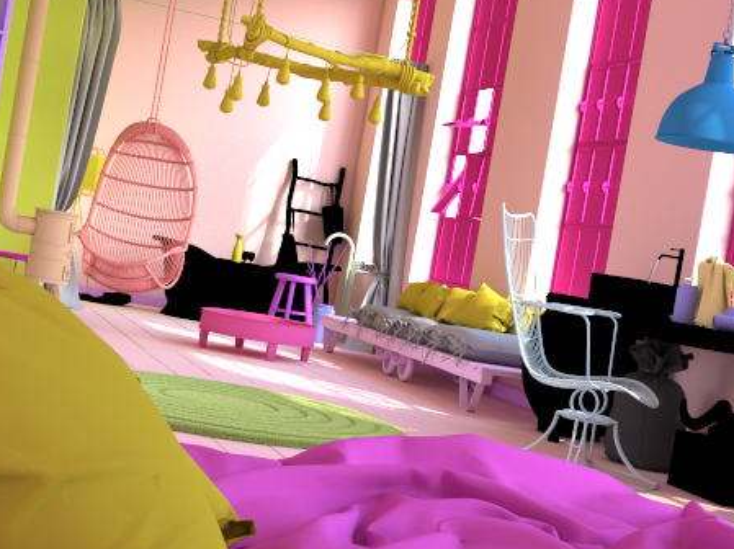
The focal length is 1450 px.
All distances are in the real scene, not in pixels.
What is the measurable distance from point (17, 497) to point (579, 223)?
9.25 meters

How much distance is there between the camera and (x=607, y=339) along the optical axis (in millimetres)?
8558

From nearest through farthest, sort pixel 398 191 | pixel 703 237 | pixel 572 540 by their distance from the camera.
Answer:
1. pixel 572 540
2. pixel 703 237
3. pixel 398 191

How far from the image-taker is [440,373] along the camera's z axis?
12.0m

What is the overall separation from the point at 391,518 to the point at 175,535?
1151mm

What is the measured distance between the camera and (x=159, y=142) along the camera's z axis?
11090 millimetres

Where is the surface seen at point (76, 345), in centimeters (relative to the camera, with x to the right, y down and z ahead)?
(-33, 8, 165)

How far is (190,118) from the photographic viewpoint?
14.7 m

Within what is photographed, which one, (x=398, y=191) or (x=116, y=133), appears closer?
(x=398, y=191)

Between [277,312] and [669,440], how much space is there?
660 centimetres

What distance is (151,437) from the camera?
167cm

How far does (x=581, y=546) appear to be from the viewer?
273 cm

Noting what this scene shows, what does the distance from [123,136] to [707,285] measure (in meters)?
5.20

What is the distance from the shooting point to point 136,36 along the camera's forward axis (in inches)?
572

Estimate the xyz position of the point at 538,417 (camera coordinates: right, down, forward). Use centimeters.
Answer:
(103, 86, 880)

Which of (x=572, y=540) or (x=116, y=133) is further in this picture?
(x=116, y=133)

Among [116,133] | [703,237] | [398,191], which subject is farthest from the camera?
[116,133]

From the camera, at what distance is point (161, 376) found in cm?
770

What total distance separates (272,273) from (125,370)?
11.9 m

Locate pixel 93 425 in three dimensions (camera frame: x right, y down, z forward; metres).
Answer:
(-0.29, 0.16, 1.54)

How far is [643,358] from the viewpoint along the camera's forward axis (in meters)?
7.84

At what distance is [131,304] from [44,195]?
336cm
